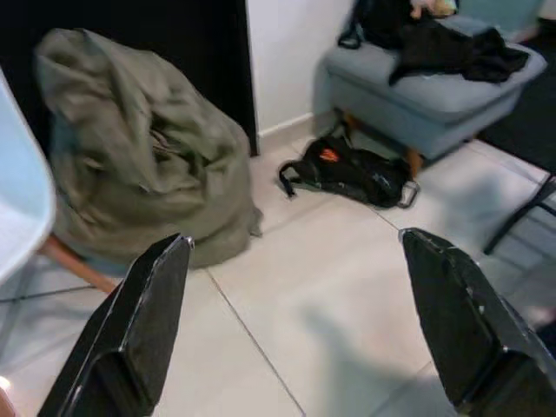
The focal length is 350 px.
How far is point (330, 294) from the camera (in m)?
0.91
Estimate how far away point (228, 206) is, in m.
0.89
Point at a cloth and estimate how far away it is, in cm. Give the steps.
Pixel: (149, 161)
Opposite edges: (50, 156), (245, 135)
Size in pixels = sqrt((245 - 50)^2 + (156 - 135)^2) = 196 px
Real size: about 44.4 cm
Distance from the camera = focal length * real size / size in pixels = 350 * 44.4 / 196 = 79.3 cm
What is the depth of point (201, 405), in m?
0.74
